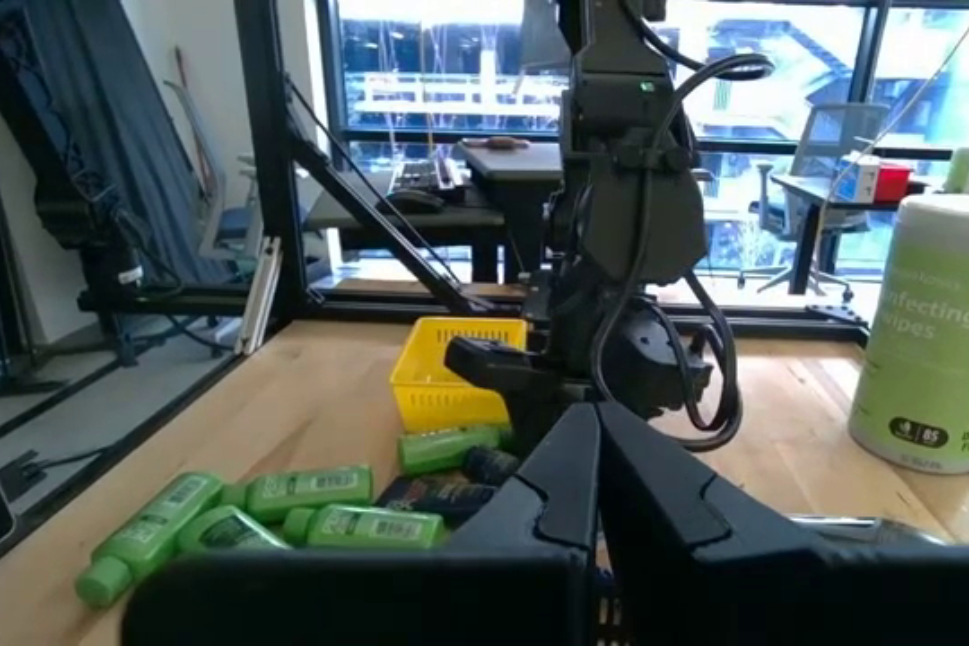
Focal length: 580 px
Tell me: right or left, which direction moves the gripper away from the green PERT bottle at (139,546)? Return JSON.
=> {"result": "right"}
To bring the yellow tray at (442,402) to the cap at (103,582), should the robot move it toward the left or the right side of the image? Return JSON.
=> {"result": "left"}
Is the cap at (103,582) supposed to come closer to the camera or go farther from the camera to get to the yellow tray at (442,402)? Return JSON.
=> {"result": "farther"}
